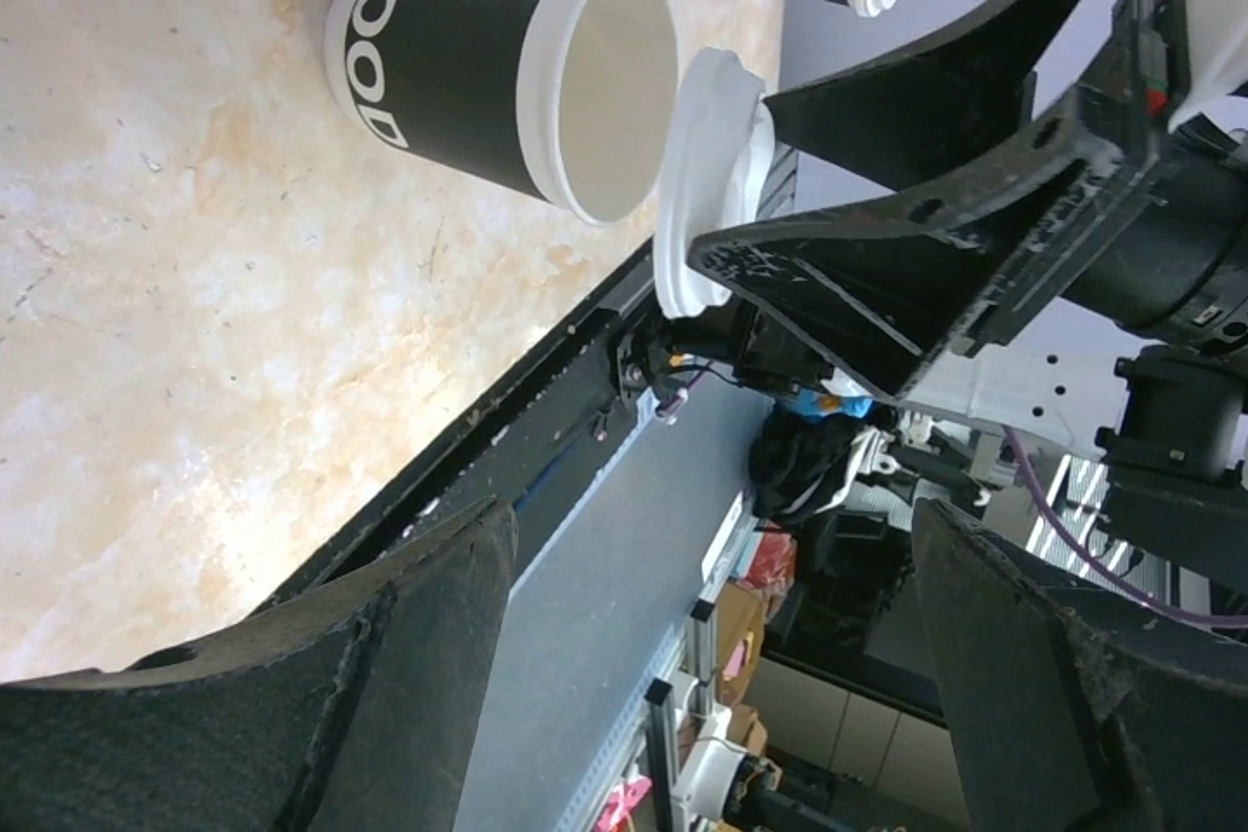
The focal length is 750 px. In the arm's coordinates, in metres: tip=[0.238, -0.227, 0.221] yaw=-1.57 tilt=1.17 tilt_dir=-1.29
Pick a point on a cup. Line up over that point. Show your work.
Cup: at (517, 91)
Where the gripper would land: (61, 314)
Gap right in the image ≈ 0.103 m
Gap up in the image ≈ 0.050 m
Image right, in the arm's axes = (cos(yaw), sin(yaw)) = (cos(-1.57), sin(-1.57)) = (0.001, -1.000)
Image up, in the arm's axes = (-sin(yaw), cos(yaw)) = (1.000, 0.001)
Move = gap right * image right + gap up * image up = 0.103 * (0.001, -1.000) + 0.050 * (1.000, 0.001) = (0.050, -0.103) m
New position = tip + move = (0.238, -0.227) + (0.050, -0.103) = (0.288, -0.330) m
Distance to move = sqrt(0.050^2 + (-0.103)^2) = 0.114 m
Lined up before moving (within 0.02 m)? 0.114 >= 0.02, so no
